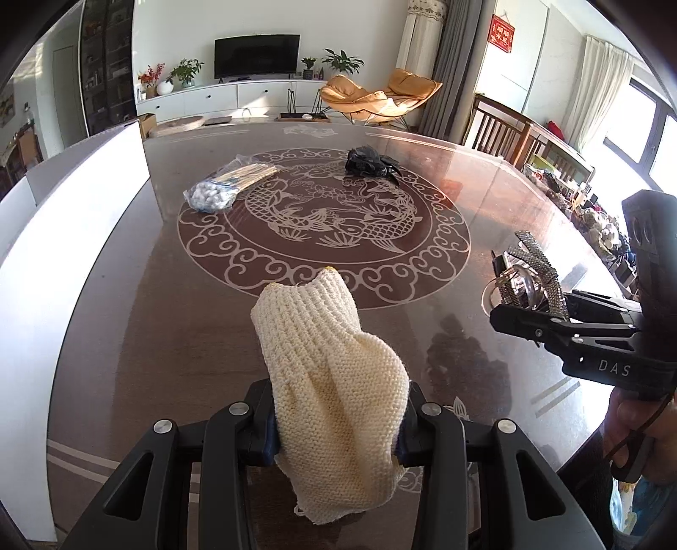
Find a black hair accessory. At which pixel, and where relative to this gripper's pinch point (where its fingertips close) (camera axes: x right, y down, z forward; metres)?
(367,162), offset (0.048, -0.210, 0.185)

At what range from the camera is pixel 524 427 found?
5.71 inches

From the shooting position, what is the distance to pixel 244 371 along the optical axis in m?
0.157

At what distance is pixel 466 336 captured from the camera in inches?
7.64

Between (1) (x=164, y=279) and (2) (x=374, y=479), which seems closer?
(2) (x=374, y=479)

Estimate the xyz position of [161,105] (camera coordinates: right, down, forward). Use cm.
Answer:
(-178.1, -196.9, 173.5)

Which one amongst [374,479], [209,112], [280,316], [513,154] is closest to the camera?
[374,479]

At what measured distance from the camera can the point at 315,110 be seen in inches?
83.98

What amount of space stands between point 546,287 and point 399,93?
2215 mm

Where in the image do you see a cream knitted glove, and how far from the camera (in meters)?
(326, 373), 0.089 meters

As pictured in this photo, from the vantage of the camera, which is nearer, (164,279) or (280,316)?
(280,316)

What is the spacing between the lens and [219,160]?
34.1 centimetres

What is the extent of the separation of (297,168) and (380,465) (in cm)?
35.9

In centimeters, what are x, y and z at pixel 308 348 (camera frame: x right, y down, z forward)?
(-0.9, 2.1, 9.5)

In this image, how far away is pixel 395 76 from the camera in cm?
162.1

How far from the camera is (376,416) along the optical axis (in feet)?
0.239

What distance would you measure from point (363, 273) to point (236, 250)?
0.115m

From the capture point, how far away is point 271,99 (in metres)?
2.000

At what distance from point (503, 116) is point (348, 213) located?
2473 mm

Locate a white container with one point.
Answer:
(55, 211)
